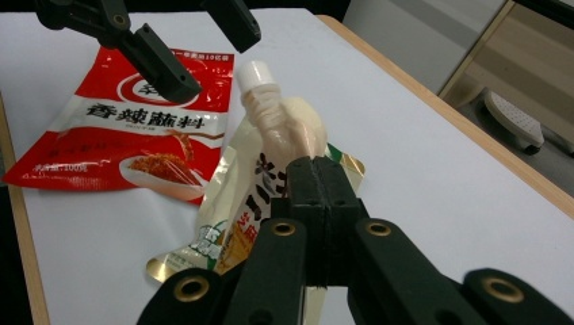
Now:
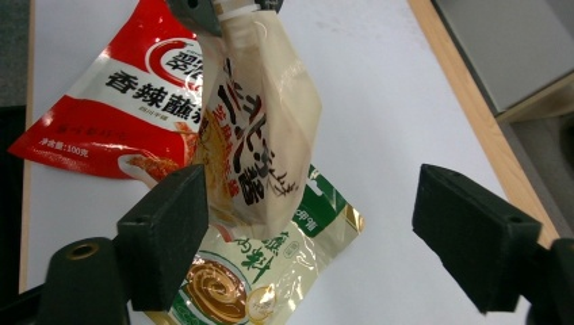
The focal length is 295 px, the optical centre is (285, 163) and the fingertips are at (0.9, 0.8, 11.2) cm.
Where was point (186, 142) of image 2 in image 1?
[180, 140]
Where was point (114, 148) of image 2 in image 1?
[113, 156]
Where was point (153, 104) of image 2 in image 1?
[137, 122]
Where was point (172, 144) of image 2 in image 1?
[168, 143]
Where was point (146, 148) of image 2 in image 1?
[145, 149]
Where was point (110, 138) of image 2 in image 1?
[106, 149]
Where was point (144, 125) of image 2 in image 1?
[135, 135]
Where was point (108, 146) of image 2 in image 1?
[107, 156]
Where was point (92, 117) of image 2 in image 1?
[82, 138]
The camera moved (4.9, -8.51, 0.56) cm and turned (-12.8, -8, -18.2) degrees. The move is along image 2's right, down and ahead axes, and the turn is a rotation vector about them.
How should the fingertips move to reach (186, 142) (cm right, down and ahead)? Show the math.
Same point in image 1: (180, 140)
Lens distortion: small
Without the rotation = (180, 140) rotated by (12.8, 8, 18.2) degrees = (243, 48)
Disparity in y = 48 - 142 = -94 px
Pixels from centre = 48 - 163 = -115 px
Depth = (focal length · move down - pixels from centre · move ahead) / disparity = (295 · (-8.51) - (-115) · 0.56) / (-94) = (-2510.45 - (-64.4)) / (-94) = -2446.05 / (-94) = 26.0 cm
Right of the camera ≈ -8.9 cm
Down from the camera ≈ -1.8 cm
From the fingertips = (right, down, depth) - fingertips = (-8.9, -1.8, 26.0) - (0.9, 0.8, 11.2) = (-9.8, -2.6, 14.8) cm
Between the fingers? no
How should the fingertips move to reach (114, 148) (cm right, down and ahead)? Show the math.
Same point in image 1: (113, 156)
Lens distortion: small
Without the rotation = (113, 156) rotated by (12.8, 8, 18.2) degrees = (178, 45)
Disparity in y = 45 - 148 = -103 px
Pixels from centre = 45 - 163 = -118 px
Depth = (focal length · move down - pixels from centre · move ahead) / disparity = (295 · (-8.51) - (-118) · 0.56) / (-103) = (-2510.45 - (-66.08)) / (-103) = -2444.37 / (-103) = 23.7 cm
Right of the camera ≈ -13.9 cm
Down from the camera ≈ -1.2 cm
From the fingertips = (right, down, depth) - fingertips = (-13.9, -1.2, 23.7) - (0.9, 0.8, 11.2) = (-14.8, -2.0, 12.5) cm
Between the fingers? no
